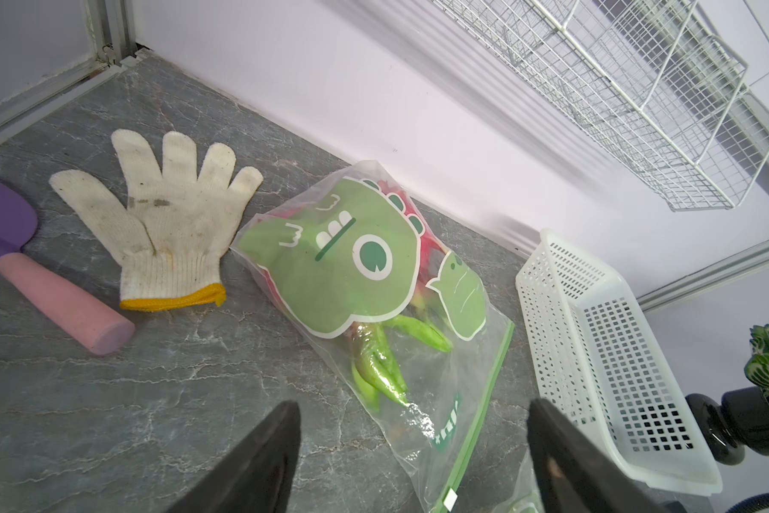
To reach the purple trowel, does the bag @ 380,296 need to go left or right, judging by the image? left
quick one: in the image, would the white glove go down or up to get to the purple trowel? down
For the bag @ 380,296, the stationary target, which direction must the white glove be moved horizontally in the image? right
